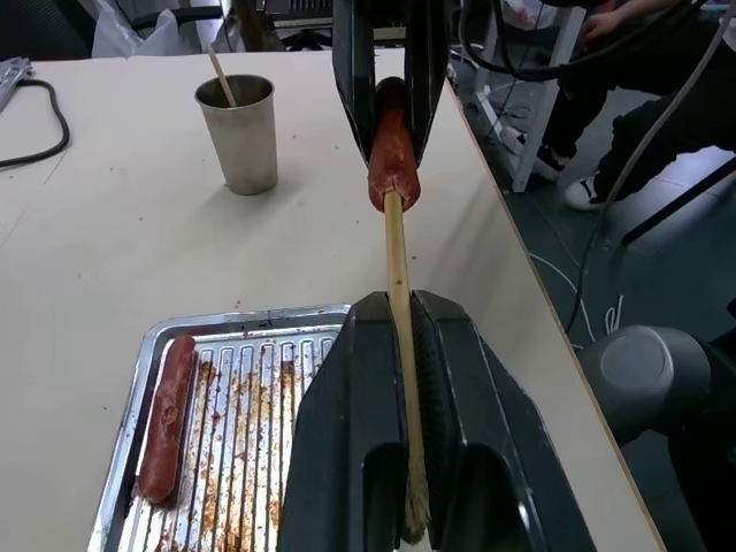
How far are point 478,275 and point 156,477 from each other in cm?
22.7

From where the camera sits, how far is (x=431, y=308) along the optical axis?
0.266ft

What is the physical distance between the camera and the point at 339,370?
0.07m

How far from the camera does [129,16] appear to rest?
42.28 inches

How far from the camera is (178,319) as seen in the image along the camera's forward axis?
0.29 metres

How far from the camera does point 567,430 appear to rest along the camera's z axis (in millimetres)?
241

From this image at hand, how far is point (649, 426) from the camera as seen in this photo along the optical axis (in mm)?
406

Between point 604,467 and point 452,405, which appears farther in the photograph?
point 604,467

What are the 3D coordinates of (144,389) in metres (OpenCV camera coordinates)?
(-0.125, 0.063, 0.258)

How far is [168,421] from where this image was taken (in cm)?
23.5

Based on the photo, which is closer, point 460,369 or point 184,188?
point 460,369

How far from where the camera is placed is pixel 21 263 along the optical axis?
340 mm

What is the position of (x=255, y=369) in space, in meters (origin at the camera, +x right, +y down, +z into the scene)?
(-0.064, 0.054, 0.267)

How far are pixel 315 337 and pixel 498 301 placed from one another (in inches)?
4.81

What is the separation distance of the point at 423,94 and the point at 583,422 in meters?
0.20

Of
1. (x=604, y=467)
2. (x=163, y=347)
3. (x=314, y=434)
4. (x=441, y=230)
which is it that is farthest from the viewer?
(x=441, y=230)

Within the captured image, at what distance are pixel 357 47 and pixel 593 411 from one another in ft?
0.73

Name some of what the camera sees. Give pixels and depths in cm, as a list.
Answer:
- cup (237, 132): 36.9 cm
